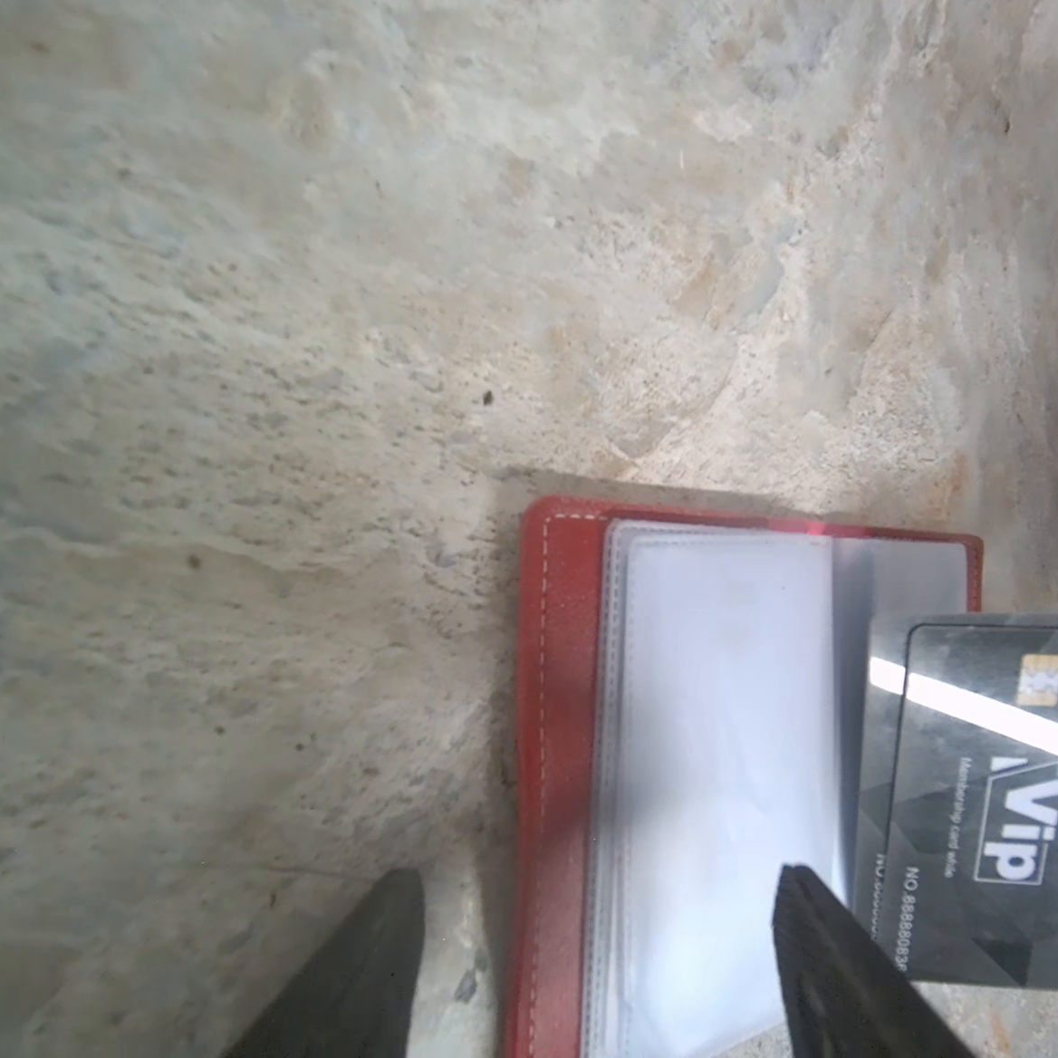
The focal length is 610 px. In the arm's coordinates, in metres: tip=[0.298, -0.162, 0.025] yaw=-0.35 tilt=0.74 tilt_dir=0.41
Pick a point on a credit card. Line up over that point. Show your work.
Credit card: pixel (984, 846)
Where the gripper would land: (549, 856)
Offset right in the picture ≈ 0.109 m
Offset up in the picture ≈ -0.018 m
Picture right, in the arm's axes = (cos(yaw), sin(yaw)) = (cos(-0.35), sin(-0.35)) = (0.939, -0.343)
Picture up, in the arm's axes = (-sin(yaw), cos(yaw)) = (0.343, 0.939)
Move = offset right × picture right + offset up × picture up = 0.109 × (0.939, -0.343) + (-0.018) × (0.343, 0.939) = (0.096, -0.054) m
Goal = tip + move = (0.298, -0.162) + (0.096, -0.054) = (0.394, -0.216) m
Length of the move = √(0.096² + (-0.054)²) = 0.110 m
Lined up before moving (within 0.02 m)? 0.110 ≥ 0.02, so no
